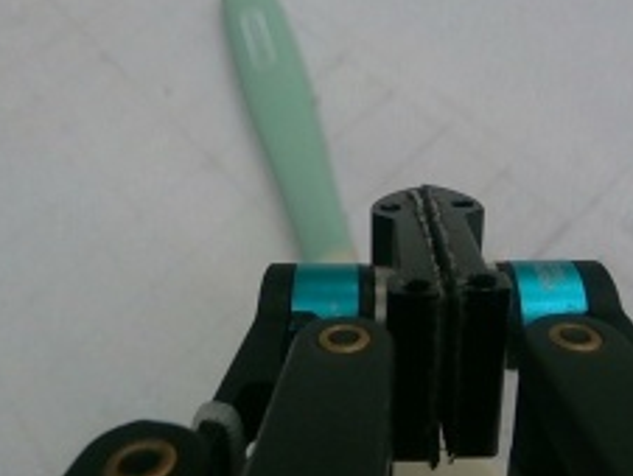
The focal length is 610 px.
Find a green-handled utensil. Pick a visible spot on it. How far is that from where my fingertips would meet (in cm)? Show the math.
Where the fingertips would meet: pixel (405, 253), depth ≈ 11.2 cm
Green-handled utensil: pixel (270, 68), depth ≈ 16.7 cm
Ahead = object depth - fingertip depth = 16.7 - 11.2 = 5.5 cm
Right of the fingertips ≈ -3.3 cm
Down from the fingertips ≈ -4.7 cm
Total distance = sqrt(ahead^2 + right^2 + down^2) = sqrt(5.5^2 + (-3.3)^2 + (-4.7)^2) = 8.0 cm
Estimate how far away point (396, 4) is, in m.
0.177
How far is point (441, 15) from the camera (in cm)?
17.2
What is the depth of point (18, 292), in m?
0.143
